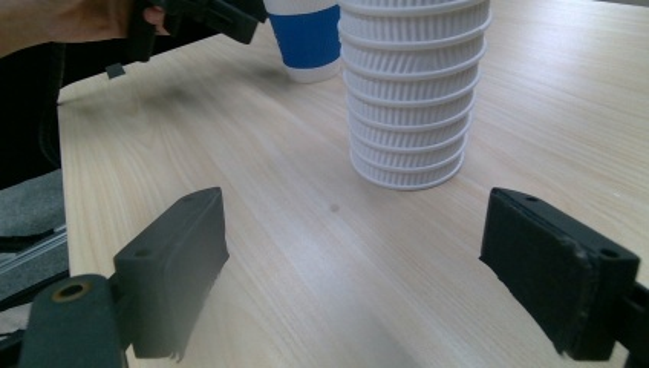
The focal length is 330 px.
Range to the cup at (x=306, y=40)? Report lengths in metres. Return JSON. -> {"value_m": 0.306}
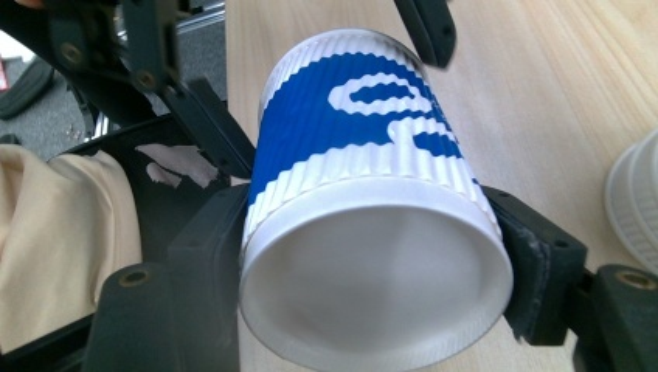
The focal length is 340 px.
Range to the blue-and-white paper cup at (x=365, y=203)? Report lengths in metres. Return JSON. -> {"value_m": 0.055}
